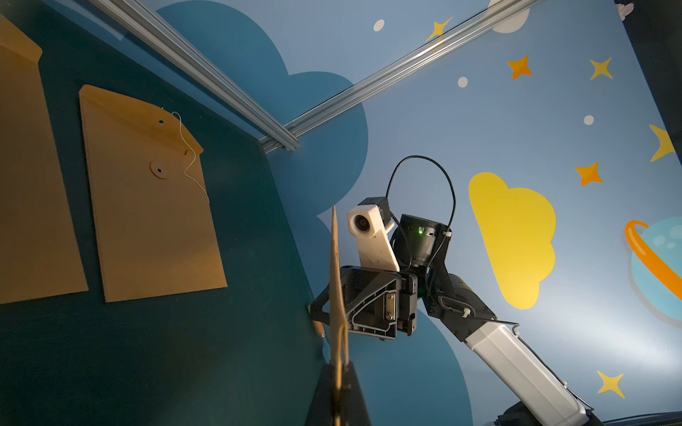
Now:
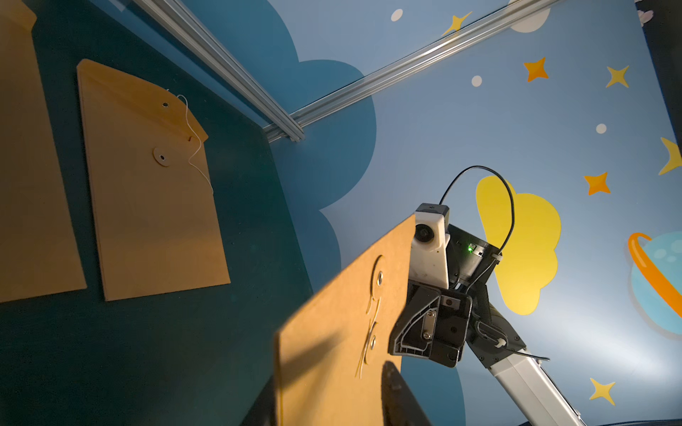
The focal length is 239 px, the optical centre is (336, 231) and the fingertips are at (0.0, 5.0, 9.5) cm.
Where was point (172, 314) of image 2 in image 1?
[170, 316]
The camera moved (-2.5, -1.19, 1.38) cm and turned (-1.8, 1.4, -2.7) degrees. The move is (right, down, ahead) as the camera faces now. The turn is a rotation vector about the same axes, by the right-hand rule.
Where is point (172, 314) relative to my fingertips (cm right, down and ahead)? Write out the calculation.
Match in image 1: (170, 316)
Lens distortion: small
Corrected for the turn = (170, 316) rotated by (1.8, -1.4, 2.7) degrees = (159, 301)
Parallax in x = 159 - 172 = -13 px
Pixels from centre = 159 - 336 = -177 px
Depth = (focal length × move right - pixels from centre × move ahead) / parallax = (239 × (-2.5) - (-177) × 1.38) / (-13) = (-597.5 - (-244.26)) / (-13) = -353.24 / (-13) = 27.2 cm
Right of the camera ≈ -18.7 cm
Down from the camera ≈ 8.8 cm
Offset = (right, down, depth) - fingertips = (-18.7, 8.8, 27.2) - (0.0, 5.0, 9.5) = (-18.7, 3.8, 17.7) cm
Between the fingers? no
